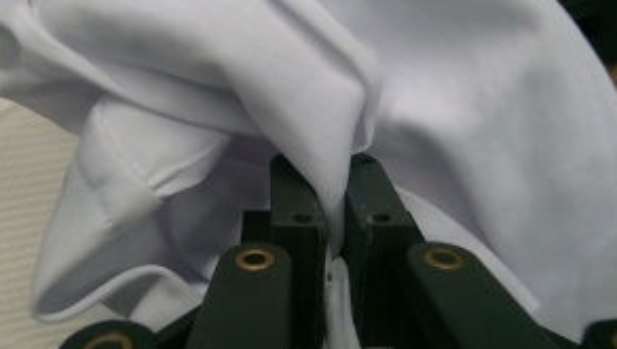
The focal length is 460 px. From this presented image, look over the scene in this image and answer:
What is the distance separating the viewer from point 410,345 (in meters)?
0.079

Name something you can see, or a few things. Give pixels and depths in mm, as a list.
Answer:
- white garment [415,66]: 121 mm

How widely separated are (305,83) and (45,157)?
0.191m

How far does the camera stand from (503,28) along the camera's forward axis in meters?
0.116

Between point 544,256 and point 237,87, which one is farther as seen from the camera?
point 544,256

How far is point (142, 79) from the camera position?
10.1cm

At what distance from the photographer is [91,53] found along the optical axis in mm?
98

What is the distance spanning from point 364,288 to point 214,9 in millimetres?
62

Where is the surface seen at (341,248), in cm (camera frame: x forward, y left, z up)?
(9.7, -0.7, -1.5)

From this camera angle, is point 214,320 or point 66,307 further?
point 66,307

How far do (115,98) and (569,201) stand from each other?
0.121m

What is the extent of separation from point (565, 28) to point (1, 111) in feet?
0.883

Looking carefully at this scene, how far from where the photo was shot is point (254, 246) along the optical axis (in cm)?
7.7

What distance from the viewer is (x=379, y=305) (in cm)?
8.5

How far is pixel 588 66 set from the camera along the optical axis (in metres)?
0.120

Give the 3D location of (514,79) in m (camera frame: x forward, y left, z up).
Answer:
(0.119, -0.052, 0.024)

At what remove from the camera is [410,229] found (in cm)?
8.3

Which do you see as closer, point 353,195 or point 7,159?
point 353,195
